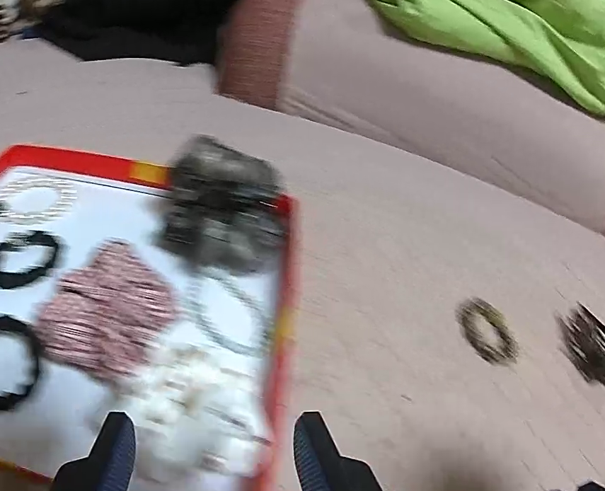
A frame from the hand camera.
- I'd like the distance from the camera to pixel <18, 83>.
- 47.9 centimeters
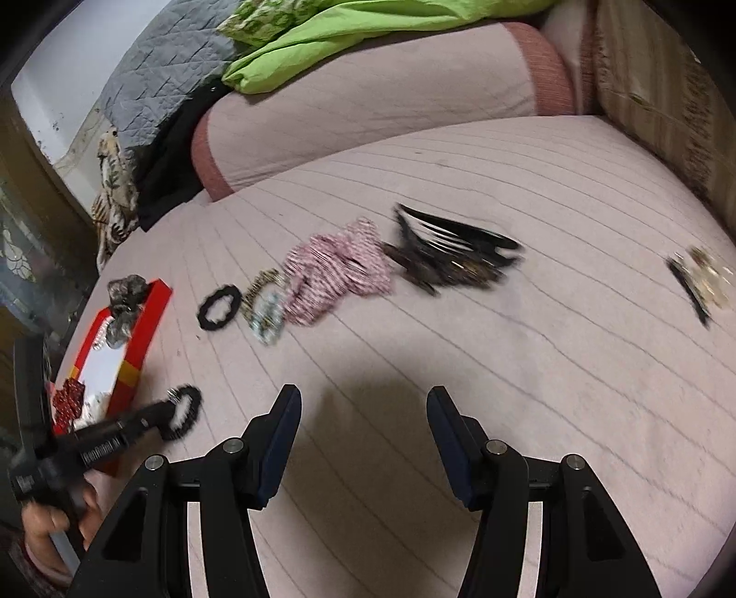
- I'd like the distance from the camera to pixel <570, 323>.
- 13.9 centimeters
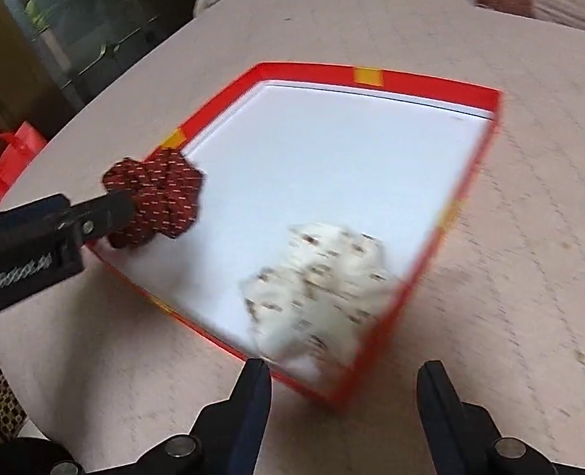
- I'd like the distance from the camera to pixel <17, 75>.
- 78.0 centimeters
